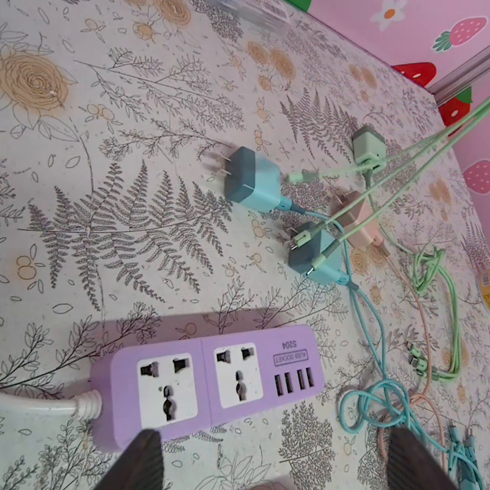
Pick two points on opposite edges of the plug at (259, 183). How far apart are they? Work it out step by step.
Actual span ≈ 4.4 cm
Endpoints: (250, 208), (269, 159)
Span in pixels = sqrt((269 - 250)^2 + (208 - 159)^2) = 53 px
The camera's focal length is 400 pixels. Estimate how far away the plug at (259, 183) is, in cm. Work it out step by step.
Depth = focal length * actual span / span in pixels = 400 * 4.4 / 53 = 33.2 cm
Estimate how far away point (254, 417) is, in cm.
28.8
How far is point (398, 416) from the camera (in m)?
0.372
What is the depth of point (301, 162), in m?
0.436
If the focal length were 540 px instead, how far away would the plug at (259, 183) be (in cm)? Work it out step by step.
Depth = focal length * actual span / span in pixels = 540 * 4.4 / 53 = 44.8 cm
